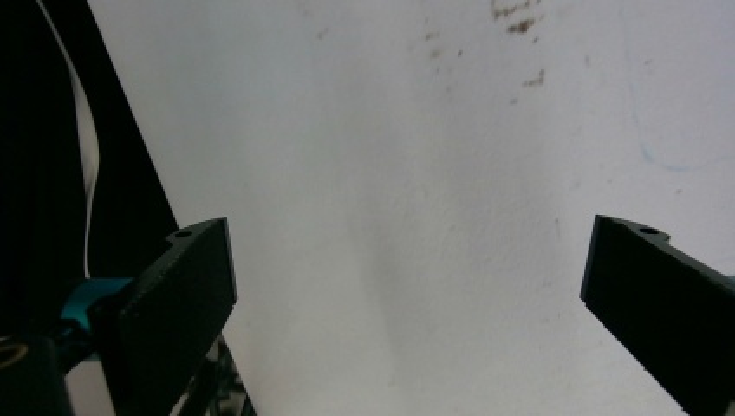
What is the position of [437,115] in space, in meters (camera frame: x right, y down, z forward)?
(0.043, -0.057, 0.231)

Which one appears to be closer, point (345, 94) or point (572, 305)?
point (345, 94)

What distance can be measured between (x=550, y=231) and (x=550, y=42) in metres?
0.119

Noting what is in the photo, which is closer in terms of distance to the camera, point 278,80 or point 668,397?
point 278,80

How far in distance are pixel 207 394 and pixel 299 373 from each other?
63 millimetres

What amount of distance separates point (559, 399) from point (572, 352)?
3.9cm

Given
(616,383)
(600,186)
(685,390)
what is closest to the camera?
(685,390)

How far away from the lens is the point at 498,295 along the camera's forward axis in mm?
256

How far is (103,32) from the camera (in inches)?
8.39

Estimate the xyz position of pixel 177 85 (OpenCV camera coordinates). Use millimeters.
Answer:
(-112, -72, 221)

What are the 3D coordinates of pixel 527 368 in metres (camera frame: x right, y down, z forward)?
(0.115, 0.116, 0.269)

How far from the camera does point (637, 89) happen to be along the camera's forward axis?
0.768 feet

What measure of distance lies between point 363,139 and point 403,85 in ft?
0.131

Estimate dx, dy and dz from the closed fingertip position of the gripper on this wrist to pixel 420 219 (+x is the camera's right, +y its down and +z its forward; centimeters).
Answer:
(2.6, 0.1, 13.1)

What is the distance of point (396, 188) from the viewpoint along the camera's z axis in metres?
0.239

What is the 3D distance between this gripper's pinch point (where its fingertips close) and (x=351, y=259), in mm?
138

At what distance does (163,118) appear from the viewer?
224mm

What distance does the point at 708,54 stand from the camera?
23.2 cm

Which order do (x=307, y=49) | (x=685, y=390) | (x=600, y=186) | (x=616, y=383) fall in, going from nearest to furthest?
(x=685, y=390) < (x=307, y=49) < (x=600, y=186) < (x=616, y=383)

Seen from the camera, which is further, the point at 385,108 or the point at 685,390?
the point at 385,108

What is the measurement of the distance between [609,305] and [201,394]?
10.18 inches

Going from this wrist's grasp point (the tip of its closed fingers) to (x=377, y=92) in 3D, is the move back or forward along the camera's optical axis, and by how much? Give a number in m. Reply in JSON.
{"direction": "forward", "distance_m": 0.115}

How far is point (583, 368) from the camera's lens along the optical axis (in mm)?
271

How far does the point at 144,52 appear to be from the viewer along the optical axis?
217 millimetres

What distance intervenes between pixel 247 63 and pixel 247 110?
27 mm

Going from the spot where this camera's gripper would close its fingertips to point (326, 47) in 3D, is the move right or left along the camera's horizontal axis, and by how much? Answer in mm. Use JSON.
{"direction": "left", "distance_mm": 32}

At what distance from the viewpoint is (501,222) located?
24.7 cm
